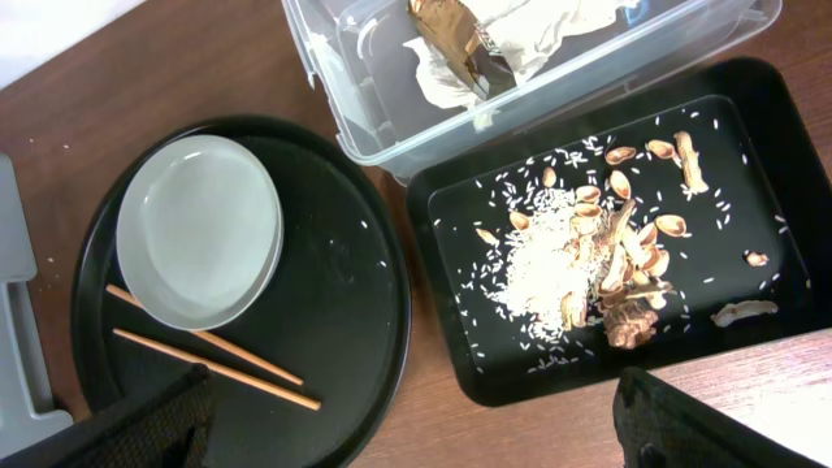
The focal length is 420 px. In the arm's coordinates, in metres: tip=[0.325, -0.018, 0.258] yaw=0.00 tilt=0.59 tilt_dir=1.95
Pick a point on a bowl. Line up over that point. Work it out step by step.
Bowl: at (200, 215)
Where the gripper would land: (489, 310)
Error right in the image ≈ -0.285 m
Error up in the image ≈ 0.086 m
Image right, in the arm's axes = (cos(yaw), sin(yaw)) = (cos(0.00), sin(0.00)) = (1.000, 0.000)
Image up, in the arm's axes = (-sin(yaw), cos(yaw)) = (0.000, 1.000)
Move = error right * image right + error up * image up = -0.285 * (1.000, 0.000) + 0.086 * (0.000, 1.000) = (-0.285, 0.086) m
Target = tip + move = (0.325, -0.018) + (-0.285, 0.086) = (0.040, 0.068) m
Length of the move = sqrt((-0.285)^2 + 0.086^2) = 0.298 m
Lined up to begin with (within 0.02 m)? 0.298 >= 0.02, so no
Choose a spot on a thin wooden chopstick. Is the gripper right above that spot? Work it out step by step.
Thin wooden chopstick: at (146, 342)
Where the gripper would land: (489, 310)
Error right in the image ≈ -0.344 m
Error up in the image ≈ -0.043 m
Image right, in the arm's axes = (cos(yaw), sin(yaw)) = (cos(0.00), sin(0.00)) = (1.000, 0.000)
Image up, in the arm's axes = (-sin(yaw), cos(yaw)) = (0.000, 1.000)
Move = error right * image right + error up * image up = -0.344 * (1.000, 0.000) + (-0.043) * (0.000, 1.000) = (-0.344, -0.043) m
Target = tip + move = (0.325, -0.018) + (-0.344, -0.043) = (-0.019, -0.061) m
Length of the move = sqrt((-0.344)^2 + (-0.043)^2) = 0.347 m
Lined up (within 0.02 m)? 0.347 >= 0.02, so no
